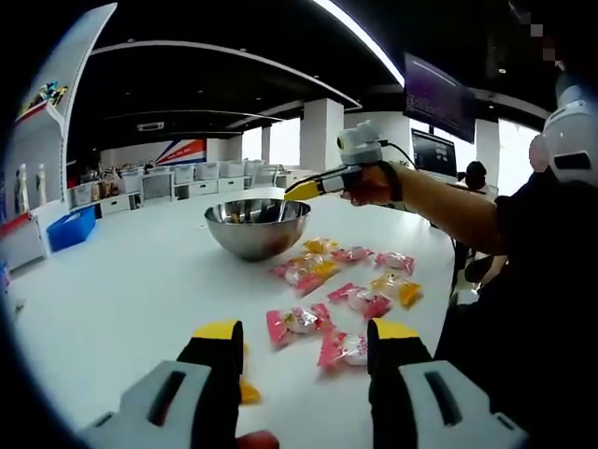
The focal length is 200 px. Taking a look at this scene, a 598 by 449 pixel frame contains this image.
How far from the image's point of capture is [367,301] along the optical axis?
0.22 metres

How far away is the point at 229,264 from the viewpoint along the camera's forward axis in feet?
1.09

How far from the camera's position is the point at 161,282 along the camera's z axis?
0.25m

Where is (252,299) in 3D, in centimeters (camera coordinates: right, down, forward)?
(-7.1, 9.6, 24.7)

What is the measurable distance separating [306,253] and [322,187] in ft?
0.46

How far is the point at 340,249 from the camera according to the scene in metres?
0.38

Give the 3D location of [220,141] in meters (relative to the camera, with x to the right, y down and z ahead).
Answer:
(-3.029, -3.052, 6.050)

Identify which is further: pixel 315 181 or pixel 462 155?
pixel 462 155

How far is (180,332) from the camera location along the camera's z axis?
0.17 meters

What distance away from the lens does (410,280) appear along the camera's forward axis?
0.29m

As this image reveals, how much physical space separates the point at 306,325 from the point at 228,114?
6.23 metres

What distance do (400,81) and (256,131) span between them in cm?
477.5

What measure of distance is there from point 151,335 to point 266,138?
637.2 cm

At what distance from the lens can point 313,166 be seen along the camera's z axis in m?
4.49

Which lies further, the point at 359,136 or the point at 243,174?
the point at 243,174

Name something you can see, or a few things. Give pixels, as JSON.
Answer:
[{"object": "white table", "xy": [131, 281]}]

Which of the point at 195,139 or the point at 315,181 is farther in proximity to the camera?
the point at 195,139

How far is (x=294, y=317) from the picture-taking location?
0.20 meters
